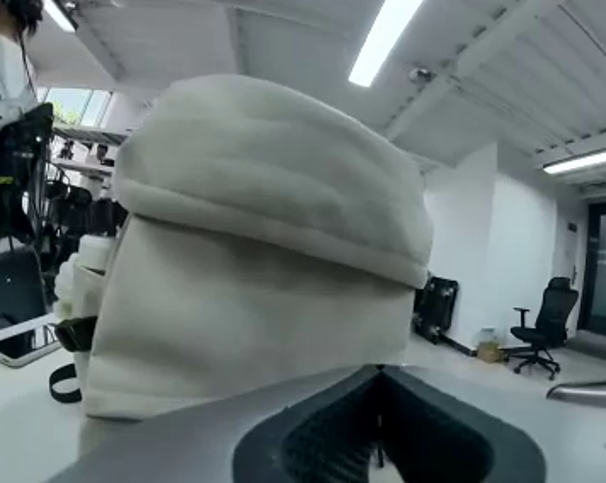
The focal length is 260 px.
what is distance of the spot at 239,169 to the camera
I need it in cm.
17 centimeters
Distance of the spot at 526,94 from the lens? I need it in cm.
171 centimeters
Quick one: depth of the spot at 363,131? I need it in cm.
20 centimeters
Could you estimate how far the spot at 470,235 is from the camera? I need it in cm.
288 centimeters
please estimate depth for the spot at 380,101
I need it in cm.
279 centimeters
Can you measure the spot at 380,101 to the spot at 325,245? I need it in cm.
325 centimeters
